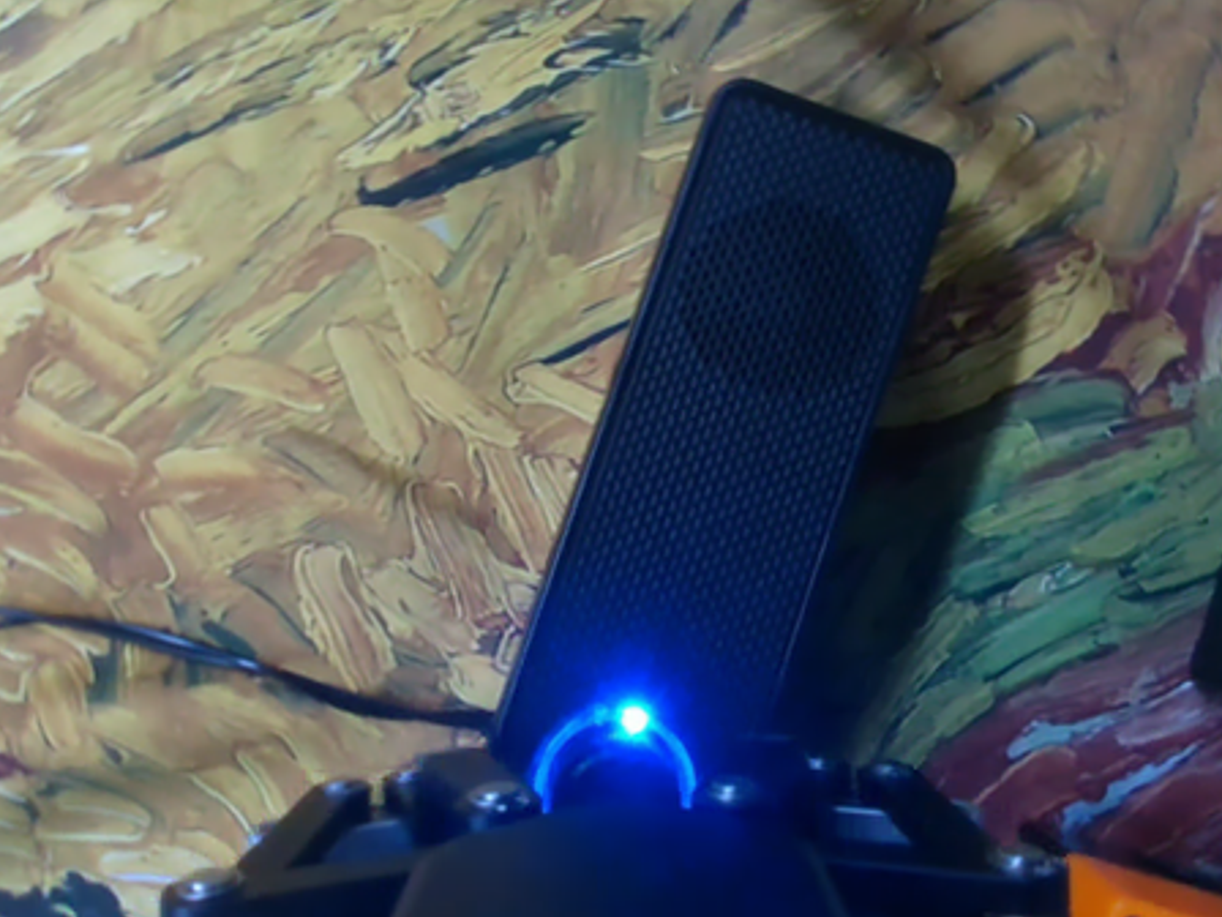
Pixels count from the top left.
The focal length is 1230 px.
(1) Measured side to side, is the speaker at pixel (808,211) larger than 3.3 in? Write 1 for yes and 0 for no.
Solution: 0
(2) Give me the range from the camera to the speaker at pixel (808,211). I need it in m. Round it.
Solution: 0.27 m.
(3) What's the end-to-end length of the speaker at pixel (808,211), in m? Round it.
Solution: 0.14 m.
